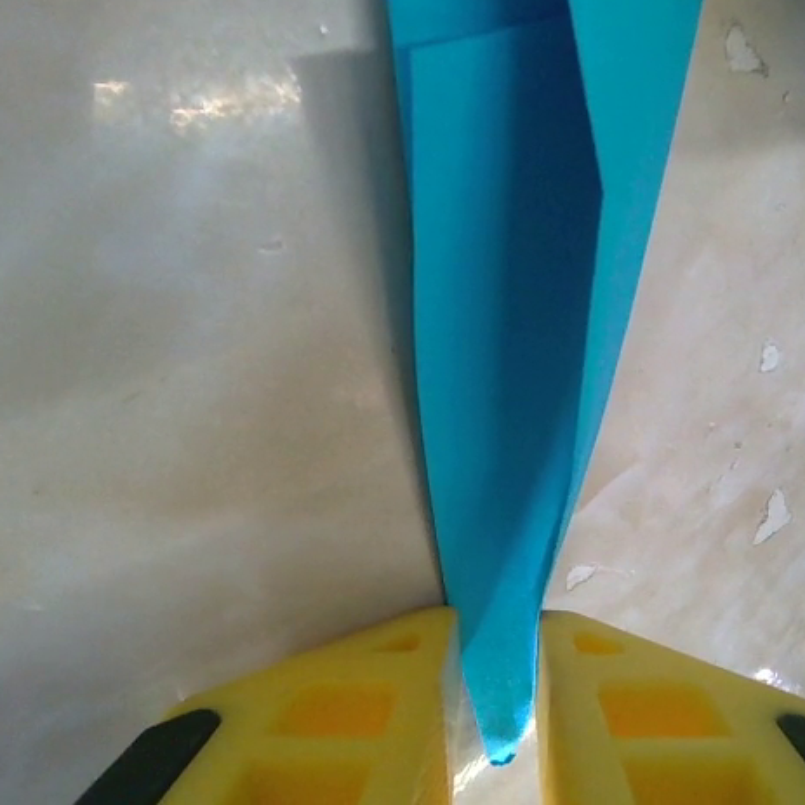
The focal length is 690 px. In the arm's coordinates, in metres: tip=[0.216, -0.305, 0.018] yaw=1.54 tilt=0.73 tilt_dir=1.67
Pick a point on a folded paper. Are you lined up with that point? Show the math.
Folded paper: at (513, 319)
Where the gripper would land if lowered straight down: (490, 636)
Error right in the image ~ 0.002 m
Error up in the image ~ 0.045 m
Image right, in the arm's axes = (cos(yaw), sin(yaw)) = (cos(1.54), sin(1.54)) = (0.031, 1.000)
Image up, in the arm's axes = (-sin(yaw), cos(yaw)) = (-1.000, 0.031)
Move = error right * image right + error up * image up = 0.002 * (0.031, 1.000) + 0.045 * (-1.000, 0.031) = (-0.045, 0.003) m
New position = tip + move = (0.216, -0.305) + (-0.045, 0.003) = (0.171, -0.302) m
Distance to move = sqrt((-0.045)**2 + 0.003**2) = 0.045 m
Lined up (within 0.02 m)? 0.045 >= 0.02, so no
